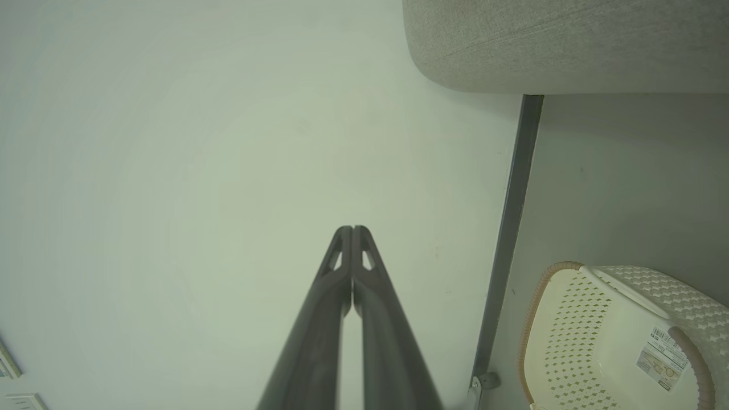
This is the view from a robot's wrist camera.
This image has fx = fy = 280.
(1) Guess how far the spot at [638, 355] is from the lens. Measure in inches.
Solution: Maybe 17.1 in.
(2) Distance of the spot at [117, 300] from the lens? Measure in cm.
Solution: Around 58.9 cm.
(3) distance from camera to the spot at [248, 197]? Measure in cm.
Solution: Approximately 56.1 cm.
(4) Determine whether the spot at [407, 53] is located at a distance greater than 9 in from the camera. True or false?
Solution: True
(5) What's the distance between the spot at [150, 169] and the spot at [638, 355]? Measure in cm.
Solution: Around 89.5 cm.
